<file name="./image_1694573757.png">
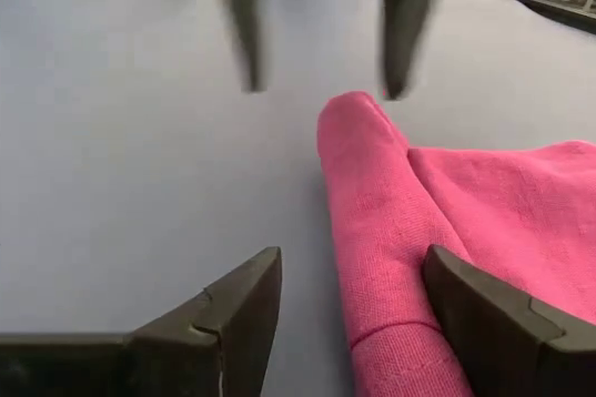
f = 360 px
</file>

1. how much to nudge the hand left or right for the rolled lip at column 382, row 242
Approximately 0.8cm to the right.
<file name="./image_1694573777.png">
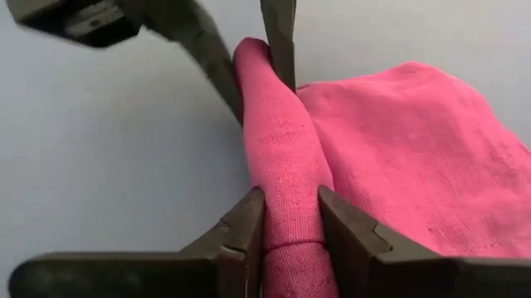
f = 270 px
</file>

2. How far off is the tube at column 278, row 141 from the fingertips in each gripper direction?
The fingertips need to go 0.6cm to the left, 2.4cm up and 0.1cm back.
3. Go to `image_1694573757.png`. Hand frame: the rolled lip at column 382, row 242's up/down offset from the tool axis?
About 0.5cm up.
